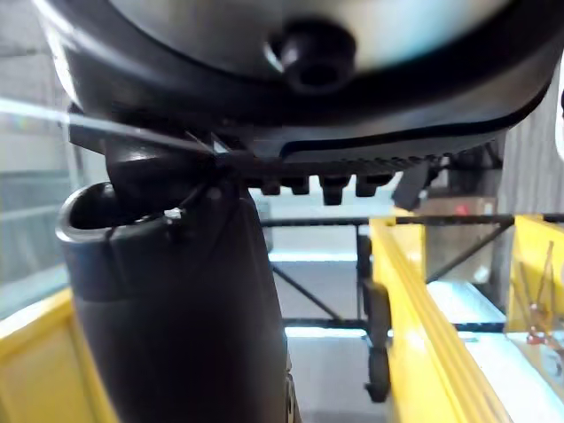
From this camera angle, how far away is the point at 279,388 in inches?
3.07

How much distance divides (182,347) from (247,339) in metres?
0.016

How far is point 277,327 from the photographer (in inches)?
3.00

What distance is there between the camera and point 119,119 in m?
0.059

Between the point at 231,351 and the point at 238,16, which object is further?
the point at 231,351

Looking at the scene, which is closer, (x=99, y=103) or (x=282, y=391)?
(x=99, y=103)

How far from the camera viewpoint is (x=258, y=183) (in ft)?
0.273

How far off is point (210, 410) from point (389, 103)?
7.9cm

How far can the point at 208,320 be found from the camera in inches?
2.30

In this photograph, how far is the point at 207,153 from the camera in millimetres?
61

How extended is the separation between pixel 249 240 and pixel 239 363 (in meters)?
0.030

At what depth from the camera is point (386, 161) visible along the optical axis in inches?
2.79

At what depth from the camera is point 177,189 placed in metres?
0.063

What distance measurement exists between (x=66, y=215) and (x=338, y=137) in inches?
2.41

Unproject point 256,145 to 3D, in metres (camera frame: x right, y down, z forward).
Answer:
(-0.006, -0.014, 0.059)

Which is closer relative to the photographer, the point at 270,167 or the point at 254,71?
the point at 254,71

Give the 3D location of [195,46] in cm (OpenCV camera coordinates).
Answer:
(-1.5, -2.8, 4.6)

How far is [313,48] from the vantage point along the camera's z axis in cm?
4.4

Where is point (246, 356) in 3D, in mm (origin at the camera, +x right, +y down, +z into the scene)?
(-9, 36, 66)

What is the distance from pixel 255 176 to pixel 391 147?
0.119 feet
